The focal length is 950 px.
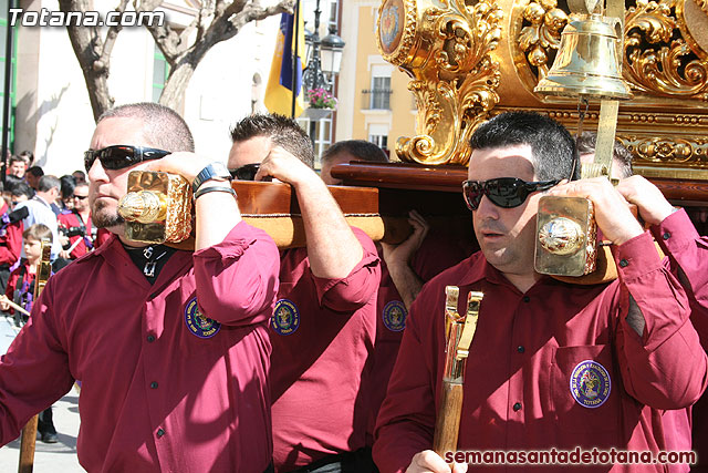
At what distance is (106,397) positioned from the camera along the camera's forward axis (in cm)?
269

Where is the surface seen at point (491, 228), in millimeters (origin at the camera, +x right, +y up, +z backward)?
(359, 20, -2477)

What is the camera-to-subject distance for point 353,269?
2859 millimetres

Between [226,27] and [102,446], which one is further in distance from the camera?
[226,27]

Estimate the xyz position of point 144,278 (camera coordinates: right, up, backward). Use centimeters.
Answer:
(-61, -12, -277)

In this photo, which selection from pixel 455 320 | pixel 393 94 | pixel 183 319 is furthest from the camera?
pixel 393 94

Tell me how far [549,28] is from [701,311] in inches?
50.4

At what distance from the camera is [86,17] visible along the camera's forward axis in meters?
11.6

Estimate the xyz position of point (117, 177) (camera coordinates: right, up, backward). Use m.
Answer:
(-0.69, 0.17, -2.78)

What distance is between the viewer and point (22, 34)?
17062mm

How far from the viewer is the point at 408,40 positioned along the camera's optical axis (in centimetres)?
334

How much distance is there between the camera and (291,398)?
10.5ft

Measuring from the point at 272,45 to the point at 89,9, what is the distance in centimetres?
1333

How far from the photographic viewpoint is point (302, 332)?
3266mm

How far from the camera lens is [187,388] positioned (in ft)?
8.52

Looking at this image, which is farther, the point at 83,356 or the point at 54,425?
the point at 54,425

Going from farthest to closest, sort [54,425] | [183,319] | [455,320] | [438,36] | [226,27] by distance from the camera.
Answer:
[226,27]
[54,425]
[438,36]
[183,319]
[455,320]

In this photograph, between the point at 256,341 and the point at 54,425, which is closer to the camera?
the point at 256,341

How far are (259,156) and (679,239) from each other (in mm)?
1786

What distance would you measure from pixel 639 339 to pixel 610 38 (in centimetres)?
76

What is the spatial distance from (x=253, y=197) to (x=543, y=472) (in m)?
1.11

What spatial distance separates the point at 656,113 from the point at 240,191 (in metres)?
1.49

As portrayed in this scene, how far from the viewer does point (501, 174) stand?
2.50 metres
